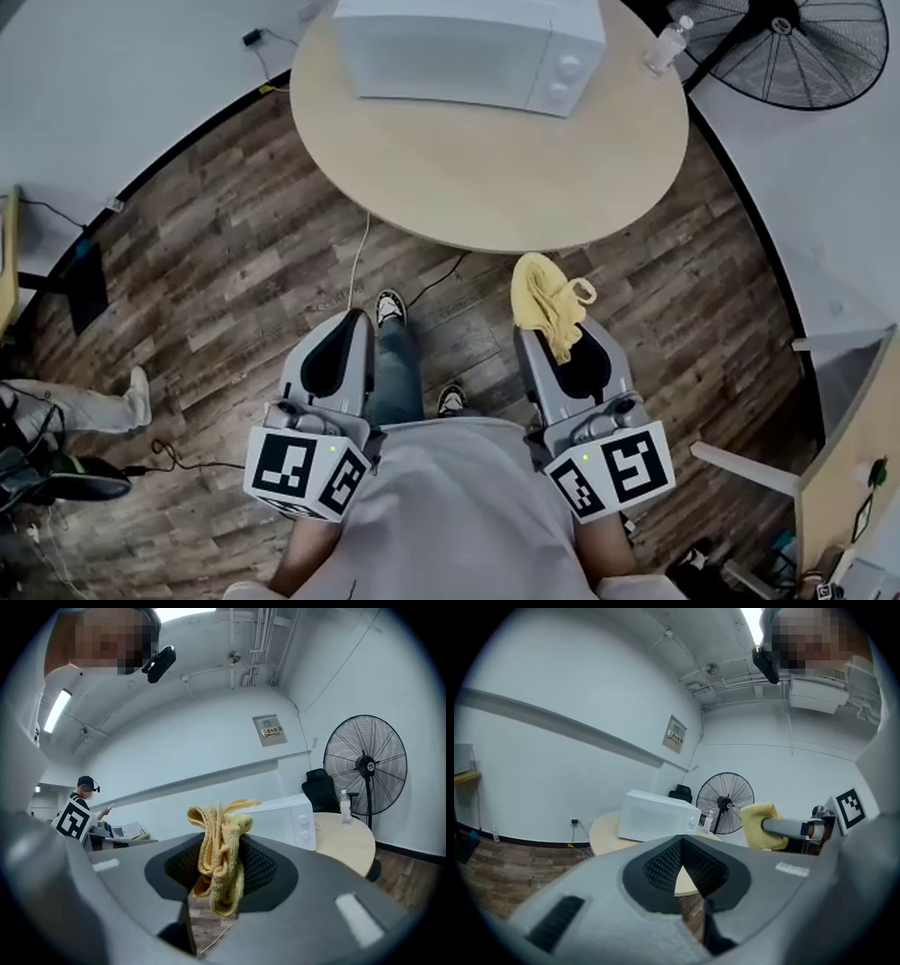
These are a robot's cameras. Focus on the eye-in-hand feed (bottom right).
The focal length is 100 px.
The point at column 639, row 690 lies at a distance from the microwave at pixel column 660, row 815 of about 1.54 metres.
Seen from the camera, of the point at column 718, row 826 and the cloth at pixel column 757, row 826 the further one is the point at column 718, row 826.
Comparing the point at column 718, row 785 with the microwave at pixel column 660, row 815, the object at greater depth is the point at column 718, row 785.
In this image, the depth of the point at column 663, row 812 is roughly 0.56 metres.
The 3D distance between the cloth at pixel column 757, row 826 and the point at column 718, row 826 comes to 1.27 metres.
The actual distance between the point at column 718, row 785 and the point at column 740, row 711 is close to 1.69 metres.
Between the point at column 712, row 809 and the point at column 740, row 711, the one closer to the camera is the point at column 712, row 809.
